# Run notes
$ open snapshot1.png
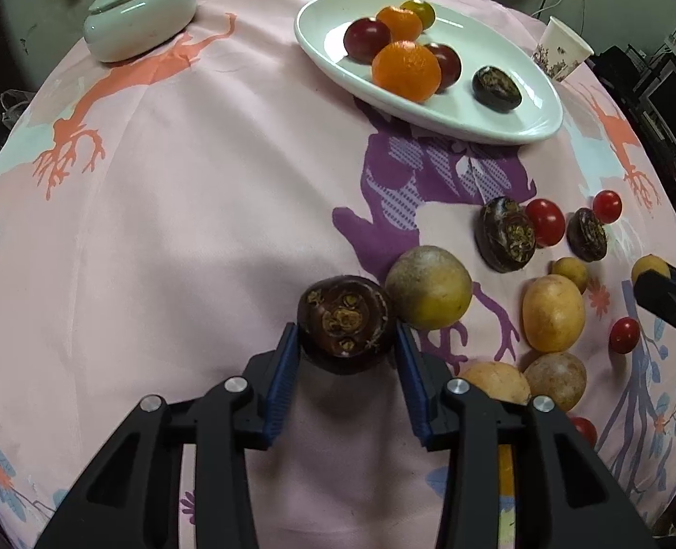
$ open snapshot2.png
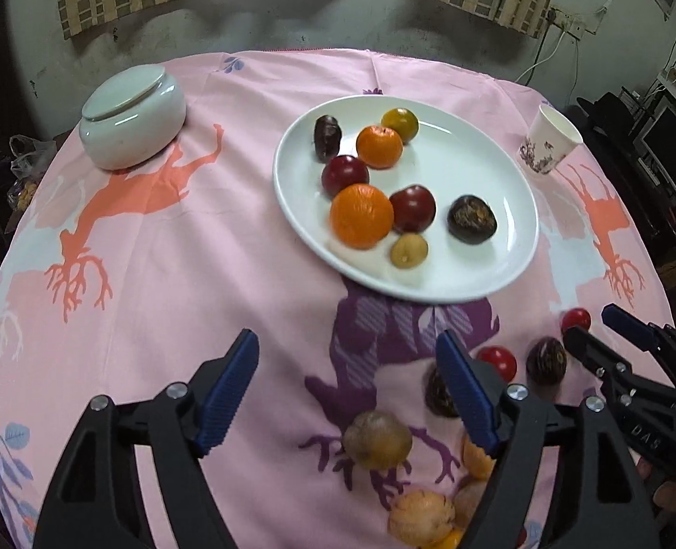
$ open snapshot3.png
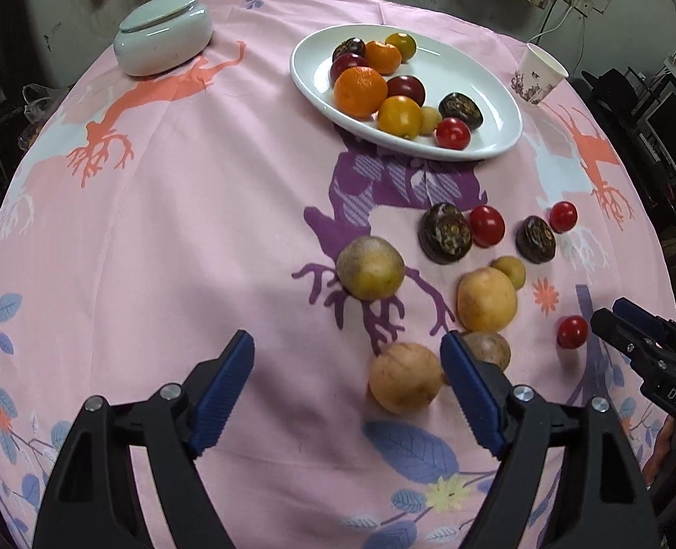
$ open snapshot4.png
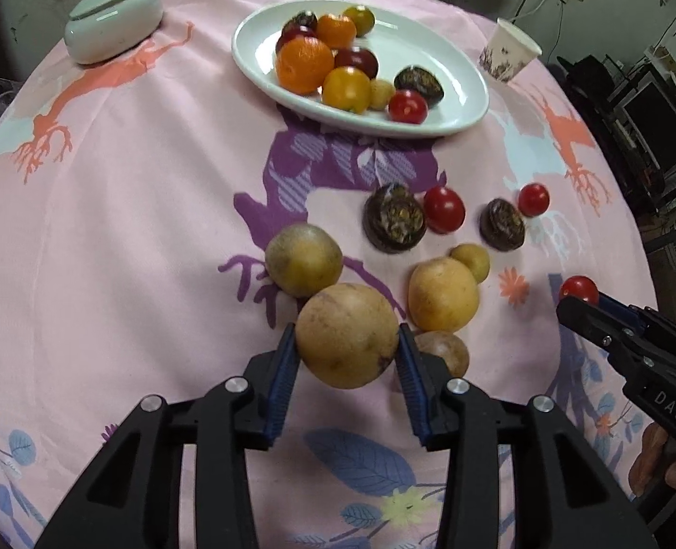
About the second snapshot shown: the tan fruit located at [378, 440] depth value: 15.0 centimeters.
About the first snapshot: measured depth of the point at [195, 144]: 15.7 centimeters.
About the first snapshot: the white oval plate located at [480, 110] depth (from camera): 19.4 centimeters.
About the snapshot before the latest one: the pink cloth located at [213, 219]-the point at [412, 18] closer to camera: The pink cloth located at [213, 219].
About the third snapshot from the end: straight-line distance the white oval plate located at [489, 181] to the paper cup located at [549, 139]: 10.5 centimeters.
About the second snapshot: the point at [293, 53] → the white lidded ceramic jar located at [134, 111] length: 28.8 centimeters.
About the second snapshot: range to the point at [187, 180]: 24.7 centimeters.
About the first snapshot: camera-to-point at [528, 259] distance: 14.2 centimeters.
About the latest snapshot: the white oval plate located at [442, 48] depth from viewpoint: 25.8 centimeters.
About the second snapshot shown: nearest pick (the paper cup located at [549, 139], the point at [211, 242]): The point at [211, 242].
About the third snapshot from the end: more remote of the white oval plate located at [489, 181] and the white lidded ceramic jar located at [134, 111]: The white oval plate.
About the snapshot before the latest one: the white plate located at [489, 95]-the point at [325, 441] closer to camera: The point at [325, 441].
